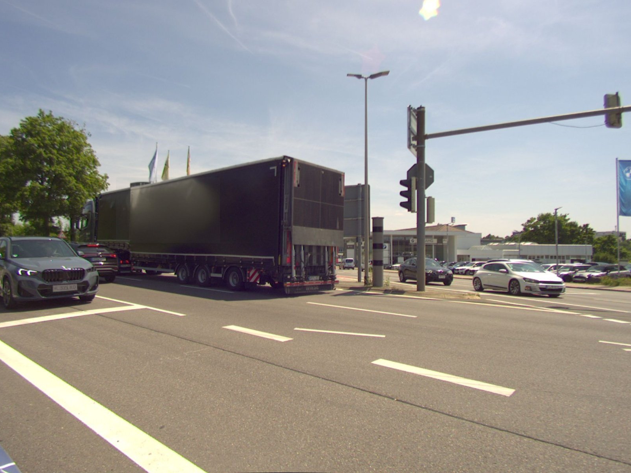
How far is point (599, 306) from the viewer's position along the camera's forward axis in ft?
37.8

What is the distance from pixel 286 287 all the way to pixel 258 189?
3.62m

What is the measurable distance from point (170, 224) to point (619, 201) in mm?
27904

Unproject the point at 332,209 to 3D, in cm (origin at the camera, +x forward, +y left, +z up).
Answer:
(1140, -48, 77)

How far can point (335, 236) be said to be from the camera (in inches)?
451

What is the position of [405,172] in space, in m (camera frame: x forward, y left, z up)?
(13.90, -3.10, 2.18)

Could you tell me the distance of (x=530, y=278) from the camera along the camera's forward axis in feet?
51.4

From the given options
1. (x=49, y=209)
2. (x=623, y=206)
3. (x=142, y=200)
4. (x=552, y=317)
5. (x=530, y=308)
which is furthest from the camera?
(x=49, y=209)

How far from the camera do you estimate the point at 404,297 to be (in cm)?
1189

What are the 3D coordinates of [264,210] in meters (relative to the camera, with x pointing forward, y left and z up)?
(11.89, 1.55, 0.78)

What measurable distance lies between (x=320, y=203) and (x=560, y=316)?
610 cm

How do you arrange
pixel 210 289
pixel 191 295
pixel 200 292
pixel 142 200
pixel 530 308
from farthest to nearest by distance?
pixel 142 200 → pixel 210 289 → pixel 200 292 → pixel 191 295 → pixel 530 308

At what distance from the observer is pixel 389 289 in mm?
13899

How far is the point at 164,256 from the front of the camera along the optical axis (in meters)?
15.3

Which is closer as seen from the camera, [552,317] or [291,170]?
[552,317]

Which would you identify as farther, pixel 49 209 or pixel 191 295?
pixel 49 209

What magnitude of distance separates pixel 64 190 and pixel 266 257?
44.1 m

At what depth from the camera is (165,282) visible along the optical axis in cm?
1585

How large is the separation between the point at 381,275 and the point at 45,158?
44562 mm

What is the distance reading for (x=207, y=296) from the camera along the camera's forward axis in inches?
440

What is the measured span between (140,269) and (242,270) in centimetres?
680

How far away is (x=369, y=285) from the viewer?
1513 cm

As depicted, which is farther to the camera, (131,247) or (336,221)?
(131,247)
